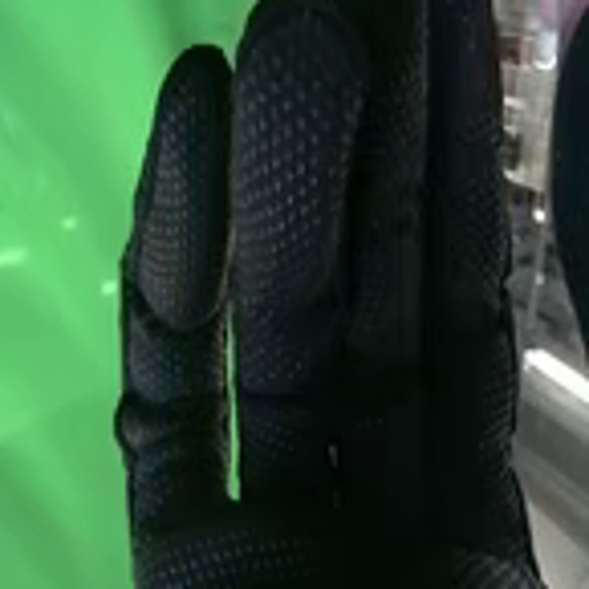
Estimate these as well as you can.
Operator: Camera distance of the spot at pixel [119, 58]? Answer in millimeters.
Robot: 1010
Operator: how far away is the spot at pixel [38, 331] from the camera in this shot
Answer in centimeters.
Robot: 98
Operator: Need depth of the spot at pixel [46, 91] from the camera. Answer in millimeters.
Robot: 919
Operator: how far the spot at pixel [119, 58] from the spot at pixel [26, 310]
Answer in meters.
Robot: 0.35
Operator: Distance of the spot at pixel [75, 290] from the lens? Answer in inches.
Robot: 40
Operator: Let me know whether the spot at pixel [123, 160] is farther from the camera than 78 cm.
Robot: yes
